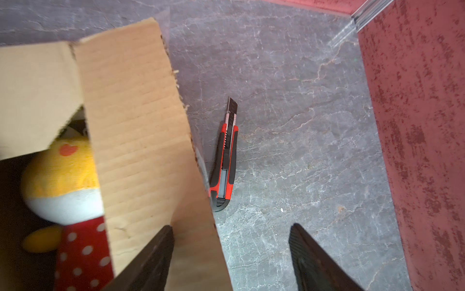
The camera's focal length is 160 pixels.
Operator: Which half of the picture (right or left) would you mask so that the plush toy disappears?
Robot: Left.
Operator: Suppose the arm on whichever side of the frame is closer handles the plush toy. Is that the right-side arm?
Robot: No.
